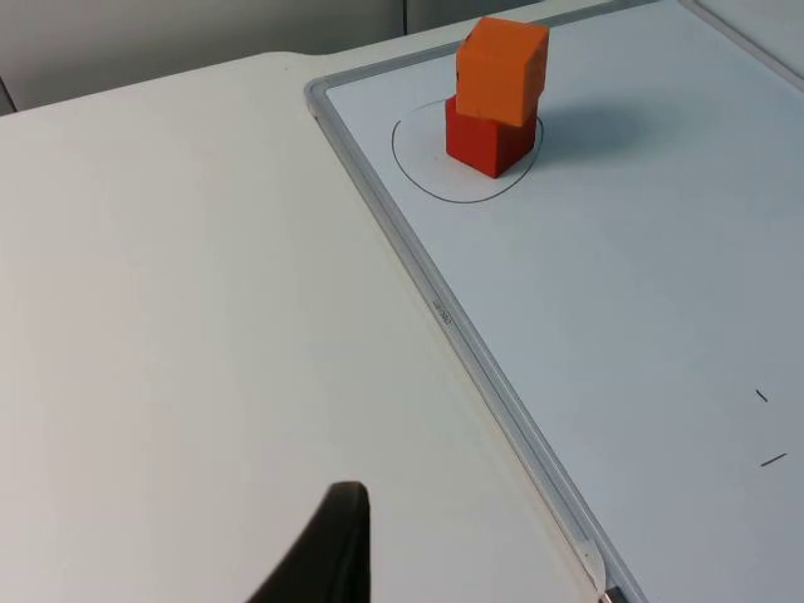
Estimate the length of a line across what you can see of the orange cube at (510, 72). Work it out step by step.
Actual span ≈ 6.1 cm
Edges: (458, 65), (544, 78)
Span in pixels = sqrt((544 - 458)^2 + (78 - 65)^2) = 87 px
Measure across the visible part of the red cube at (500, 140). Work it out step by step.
Actual span ≈ 6.7 cm
Edges: (446, 132), (531, 145)
Span in pixels = sqrt((531 - 446)^2 + (145 - 132)^2) = 86 px
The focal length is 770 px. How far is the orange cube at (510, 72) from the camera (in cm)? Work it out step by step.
Distance = focal length * actual span / span in pixels = 770 * 6.1 / 87 = 54.0 cm
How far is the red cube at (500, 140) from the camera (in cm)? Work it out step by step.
Distance = focal length * actual span / span in pixels = 770 * 6.7 / 86 = 60.0 cm
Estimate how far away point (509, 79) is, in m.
0.520
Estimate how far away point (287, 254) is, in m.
0.551
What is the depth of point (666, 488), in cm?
41.5
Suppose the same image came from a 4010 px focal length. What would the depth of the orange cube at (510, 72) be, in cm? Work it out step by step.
Distance = focal length * actual span / span in pixels = 4010 * 6.1 / 87 = 281.2 cm
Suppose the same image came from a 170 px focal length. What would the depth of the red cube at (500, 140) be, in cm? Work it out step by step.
Distance = focal length * actual span / span in pixels = 170 * 6.7 / 86 = 13.2 cm
